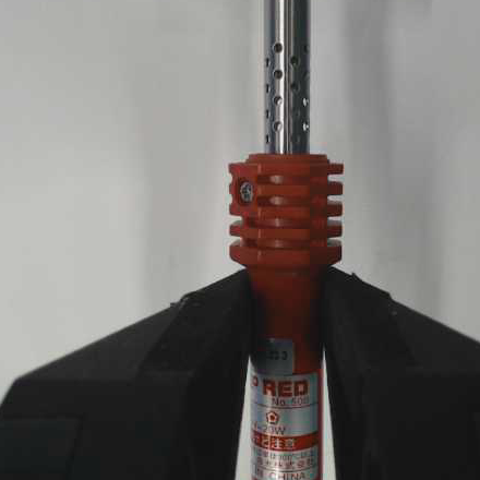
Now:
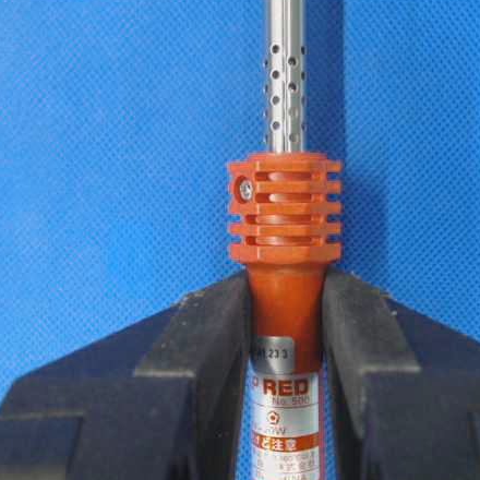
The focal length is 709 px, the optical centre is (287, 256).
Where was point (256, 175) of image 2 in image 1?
moved
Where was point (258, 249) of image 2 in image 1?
moved
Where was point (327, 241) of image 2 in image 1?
moved
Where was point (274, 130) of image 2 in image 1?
moved
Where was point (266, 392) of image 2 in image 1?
moved
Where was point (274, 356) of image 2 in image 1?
moved
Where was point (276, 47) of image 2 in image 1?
moved
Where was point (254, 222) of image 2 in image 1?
moved
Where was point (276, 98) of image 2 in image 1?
moved
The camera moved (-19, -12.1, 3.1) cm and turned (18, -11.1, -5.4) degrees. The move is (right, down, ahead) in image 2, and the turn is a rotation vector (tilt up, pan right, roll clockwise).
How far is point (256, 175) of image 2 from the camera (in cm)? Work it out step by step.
Same point in image 1: it moved, so can't triangulate
Depth by eye: about 14.6 cm
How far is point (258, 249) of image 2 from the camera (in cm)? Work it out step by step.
Same point in image 1: it moved, so can't triangulate
Depth by eye: about 14.5 cm
